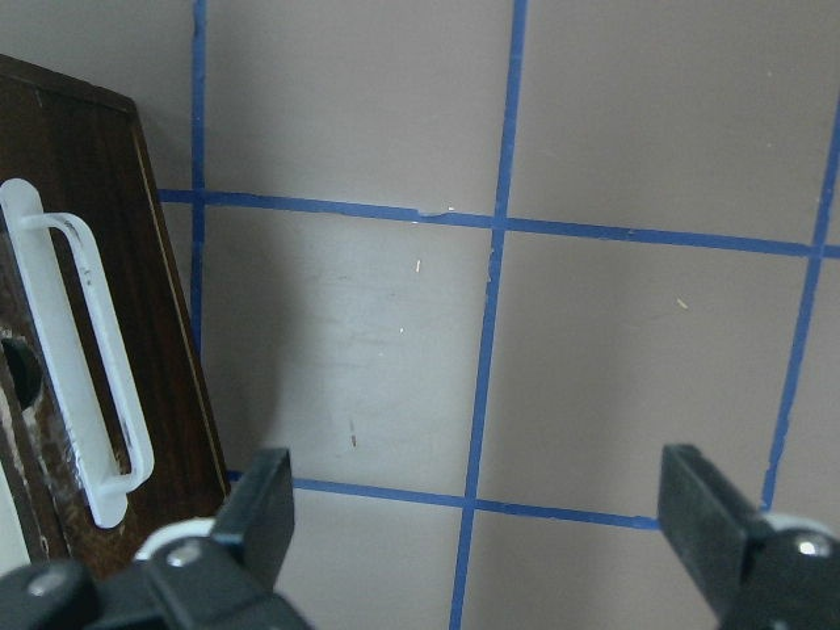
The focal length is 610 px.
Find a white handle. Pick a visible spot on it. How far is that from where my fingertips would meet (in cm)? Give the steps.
Where the fingertips would meet: pixel (474, 462), depth: about 15.9 cm
White handle: pixel (28, 223), depth: about 32.3 cm
Forward = object depth - fingertip depth = 32.3 - 15.9 = 16.4 cm
Right of the fingertips: about -22.4 cm
Down from the fingertips: about -8.6 cm
Distance = sqrt(forward^2 + right^2 + down^2) = sqrt(16.4^2 + (-22.4)^2 + (-8.6)^2) = 29.1 cm
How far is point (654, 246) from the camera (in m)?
0.46
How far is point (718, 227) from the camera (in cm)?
45.6
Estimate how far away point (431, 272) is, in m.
0.48
